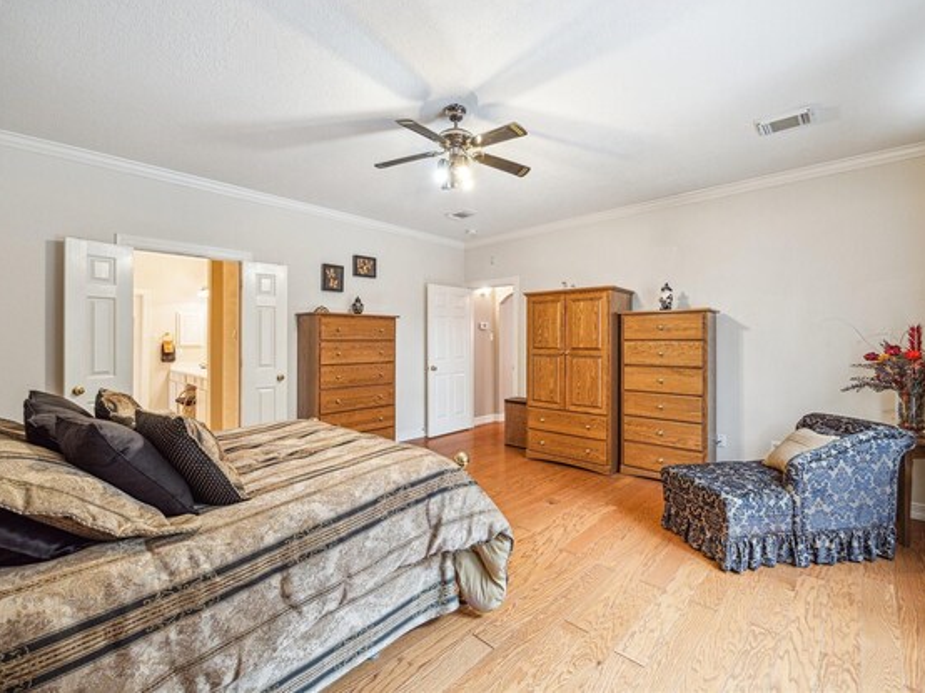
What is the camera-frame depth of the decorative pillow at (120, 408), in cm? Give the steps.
Edges: (95, 396), (141, 409)
Actual size parallel to the image plane ≈ 20.6 cm
Size in the image = √((141 - 95)² + (409 - 396)²) = 48 px
Focal length ≈ 440 px
Depth = focal length × actual size / size in the image = 440 × 20.6 / 48 = 188.8 cm
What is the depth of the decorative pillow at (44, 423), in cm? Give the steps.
Edges: (28, 392), (91, 418)
Actual size parallel to the image plane ≈ 26.8 cm
Size in the image = √((91 - 28)² + (418 - 392)²) = 68 px
Depth = focal length × actual size / size in the image = 440 × 26.8 / 68 = 173.4 cm
